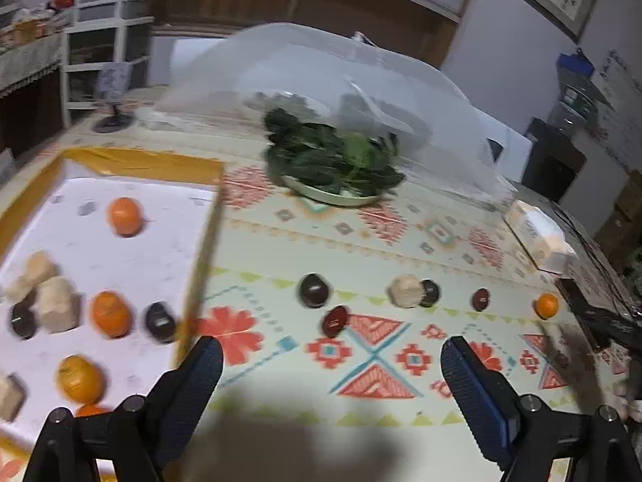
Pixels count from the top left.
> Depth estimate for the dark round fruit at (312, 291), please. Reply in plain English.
From the lens, the dark round fruit at (312, 291) is about 25.6 centimeters away.
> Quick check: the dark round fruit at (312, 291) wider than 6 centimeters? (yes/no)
No
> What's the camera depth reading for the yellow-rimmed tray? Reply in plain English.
The distance between the lens and the yellow-rimmed tray is 24.5 centimeters.
